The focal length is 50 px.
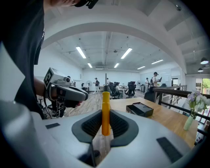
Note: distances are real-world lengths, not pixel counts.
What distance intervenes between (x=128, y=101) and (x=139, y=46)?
387.2cm

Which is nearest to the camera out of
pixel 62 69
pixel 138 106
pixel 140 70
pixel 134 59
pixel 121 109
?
pixel 138 106

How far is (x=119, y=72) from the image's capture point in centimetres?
584.7

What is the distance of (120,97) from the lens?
335.5 centimetres

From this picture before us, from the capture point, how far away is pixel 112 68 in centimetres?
575.0

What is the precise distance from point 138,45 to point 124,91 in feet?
10.909

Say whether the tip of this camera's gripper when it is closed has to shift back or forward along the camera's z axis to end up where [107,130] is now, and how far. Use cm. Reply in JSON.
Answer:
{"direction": "back", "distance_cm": 2.2}

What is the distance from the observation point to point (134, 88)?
2.631m

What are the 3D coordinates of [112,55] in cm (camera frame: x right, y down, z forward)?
(65.6, -261.8, 394.3)

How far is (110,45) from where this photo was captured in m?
2.749

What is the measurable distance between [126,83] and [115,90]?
3.453 m

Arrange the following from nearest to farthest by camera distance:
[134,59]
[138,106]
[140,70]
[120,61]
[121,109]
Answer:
[138,106] → [121,109] → [134,59] → [120,61] → [140,70]

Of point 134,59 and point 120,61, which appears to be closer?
point 134,59

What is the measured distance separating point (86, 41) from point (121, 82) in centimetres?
511.8

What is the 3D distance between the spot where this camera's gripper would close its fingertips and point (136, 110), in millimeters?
636

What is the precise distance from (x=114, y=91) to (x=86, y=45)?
128.51 inches

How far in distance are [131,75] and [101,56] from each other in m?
4.314

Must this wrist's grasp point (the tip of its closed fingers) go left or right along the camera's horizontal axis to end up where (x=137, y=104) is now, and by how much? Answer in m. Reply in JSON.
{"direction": "right", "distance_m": 0.460}

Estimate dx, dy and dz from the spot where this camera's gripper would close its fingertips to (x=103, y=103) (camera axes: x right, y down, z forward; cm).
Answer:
(0.4, -1.2, 0.3)

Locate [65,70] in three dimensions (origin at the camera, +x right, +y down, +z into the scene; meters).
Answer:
(-2.773, -1.032, 2.867)

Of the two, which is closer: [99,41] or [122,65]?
[99,41]

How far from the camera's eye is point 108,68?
5.736 meters

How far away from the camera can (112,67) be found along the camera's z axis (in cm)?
574.1

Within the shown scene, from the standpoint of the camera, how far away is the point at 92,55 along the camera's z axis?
3592 mm

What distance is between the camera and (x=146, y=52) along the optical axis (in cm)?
294.8

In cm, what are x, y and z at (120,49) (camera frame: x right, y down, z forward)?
(113.0, -255.3, 304.2)
